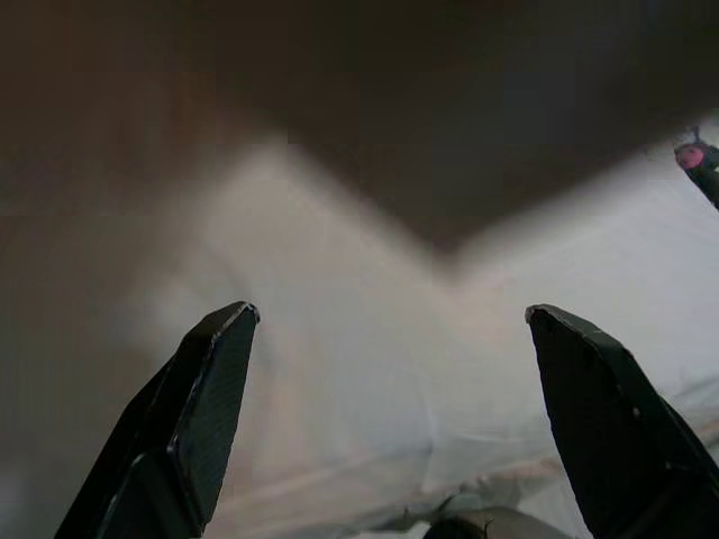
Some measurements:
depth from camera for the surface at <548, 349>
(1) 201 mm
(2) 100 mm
(2)

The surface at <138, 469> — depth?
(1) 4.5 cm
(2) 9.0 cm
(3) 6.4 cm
(3)

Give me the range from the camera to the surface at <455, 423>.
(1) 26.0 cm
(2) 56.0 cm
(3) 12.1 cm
(1)

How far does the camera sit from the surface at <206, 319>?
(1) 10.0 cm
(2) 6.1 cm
(1)

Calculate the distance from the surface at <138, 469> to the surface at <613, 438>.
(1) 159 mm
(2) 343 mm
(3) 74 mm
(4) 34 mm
(3)

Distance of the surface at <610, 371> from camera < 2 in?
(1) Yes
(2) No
(2)

